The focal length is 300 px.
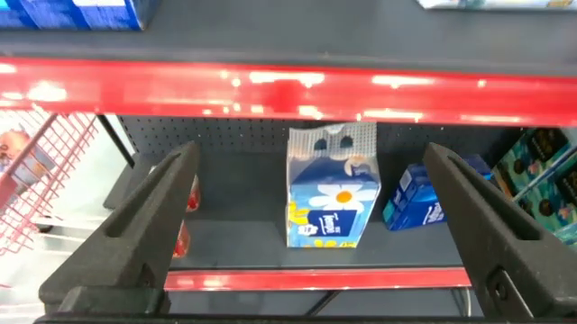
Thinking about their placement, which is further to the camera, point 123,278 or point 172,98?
point 172,98

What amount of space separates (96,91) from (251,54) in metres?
0.12

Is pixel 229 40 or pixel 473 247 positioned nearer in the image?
pixel 473 247

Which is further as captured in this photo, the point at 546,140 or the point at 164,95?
the point at 546,140

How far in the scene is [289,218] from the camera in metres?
0.49

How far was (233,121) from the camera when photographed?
0.67m

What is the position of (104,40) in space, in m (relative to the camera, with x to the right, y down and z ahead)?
(-0.152, -0.101, 0.244)

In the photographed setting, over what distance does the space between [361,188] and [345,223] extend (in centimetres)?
9.7

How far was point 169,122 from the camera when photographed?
0.67 metres

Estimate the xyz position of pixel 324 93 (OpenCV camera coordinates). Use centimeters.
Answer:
(2.9, -5.5, 23.6)

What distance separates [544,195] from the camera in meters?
0.58

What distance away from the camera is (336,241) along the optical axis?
0.56m

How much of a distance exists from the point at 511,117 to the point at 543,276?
0.23 m

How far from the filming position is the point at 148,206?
8.9 cm

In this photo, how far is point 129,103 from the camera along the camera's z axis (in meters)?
0.23

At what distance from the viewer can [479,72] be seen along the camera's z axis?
0.24m

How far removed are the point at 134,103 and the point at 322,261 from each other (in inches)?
17.75
